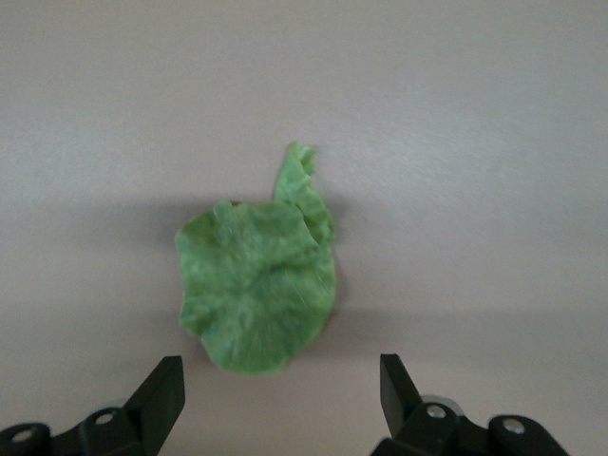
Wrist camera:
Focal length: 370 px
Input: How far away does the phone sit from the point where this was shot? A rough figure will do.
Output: I can't see the phone here.
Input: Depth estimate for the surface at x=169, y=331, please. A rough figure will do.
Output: Looks like 25 cm.
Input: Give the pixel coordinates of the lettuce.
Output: x=256, y=291
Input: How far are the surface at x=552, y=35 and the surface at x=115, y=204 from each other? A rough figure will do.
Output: My estimate is 29 cm.
